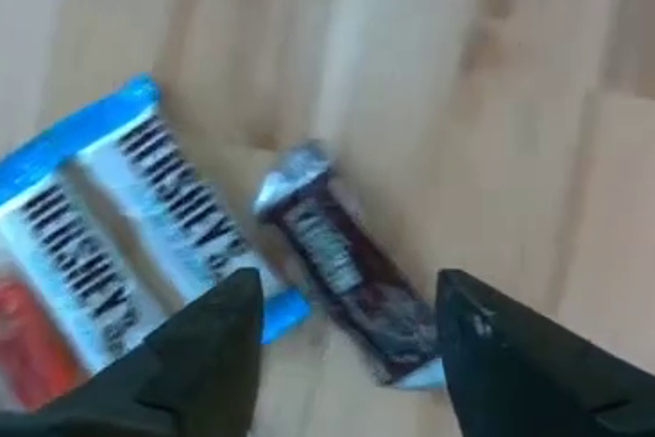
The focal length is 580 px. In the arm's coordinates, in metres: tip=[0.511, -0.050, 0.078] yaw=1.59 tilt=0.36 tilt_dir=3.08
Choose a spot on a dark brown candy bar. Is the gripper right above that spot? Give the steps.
Dark brown candy bar: at (376, 307)
Spot straight below the gripper: (329, 262)
Error right in the image ~ 0.015 m
Error up in the image ~ -0.013 m
Image right, in the arm's axes = (cos(yaw), sin(yaw)) = (cos(1.59), sin(1.59)) = (-0.019, 1.000)
Image up, in the arm's axes = (-sin(yaw), cos(yaw)) = (-1.000, -0.019)
Move = error right * image right + error up * image up = 0.015 * (-0.019, 1.000) + (-0.013) * (-1.000, -0.019) = (0.013, 0.015) m
New position = tip + move = (0.511, -0.050) + (0.013, 0.015) = (0.524, -0.035) m
Distance to move = sqrt(0.013**2 + 0.015**2) = 0.01985 m
Lined up (within 0.02 m)? 0.01985 < 0.02, so yes
